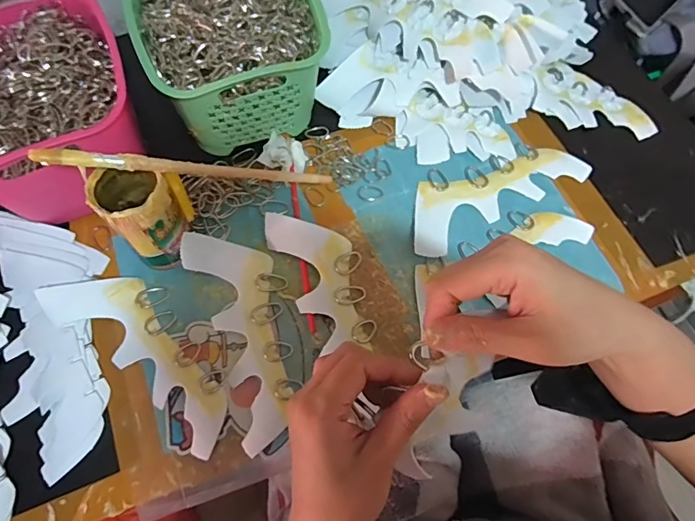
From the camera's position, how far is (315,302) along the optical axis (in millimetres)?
459

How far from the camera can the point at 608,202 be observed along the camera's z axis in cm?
54.3

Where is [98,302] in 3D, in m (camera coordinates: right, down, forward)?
(-0.256, 0.043, 0.433)

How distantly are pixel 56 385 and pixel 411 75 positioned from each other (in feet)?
1.700

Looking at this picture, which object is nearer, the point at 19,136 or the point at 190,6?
the point at 19,136

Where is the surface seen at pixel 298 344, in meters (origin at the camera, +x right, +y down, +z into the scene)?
(-0.051, 0.085, 0.445)

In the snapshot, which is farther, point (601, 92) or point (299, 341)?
point (601, 92)

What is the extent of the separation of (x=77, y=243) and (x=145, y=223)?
155mm

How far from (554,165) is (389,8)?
0.268 metres

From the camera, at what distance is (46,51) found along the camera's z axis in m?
0.457

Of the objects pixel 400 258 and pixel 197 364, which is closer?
pixel 197 364

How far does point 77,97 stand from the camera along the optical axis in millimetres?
444

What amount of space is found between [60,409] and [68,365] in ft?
0.135

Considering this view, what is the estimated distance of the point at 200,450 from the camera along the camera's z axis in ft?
1.296

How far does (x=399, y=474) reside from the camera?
45.1 centimetres

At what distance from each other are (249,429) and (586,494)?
34.5cm

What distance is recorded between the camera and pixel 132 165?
36.1 cm

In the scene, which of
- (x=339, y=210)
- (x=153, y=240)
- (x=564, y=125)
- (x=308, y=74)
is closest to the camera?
(x=153, y=240)

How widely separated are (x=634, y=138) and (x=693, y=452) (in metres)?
0.386

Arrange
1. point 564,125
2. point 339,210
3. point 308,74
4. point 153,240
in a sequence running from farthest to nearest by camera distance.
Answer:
point 564,125, point 339,210, point 308,74, point 153,240

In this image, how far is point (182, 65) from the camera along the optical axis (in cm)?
45.6

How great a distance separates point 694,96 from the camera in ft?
2.572

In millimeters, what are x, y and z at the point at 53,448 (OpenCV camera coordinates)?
(-273, 175, 388)
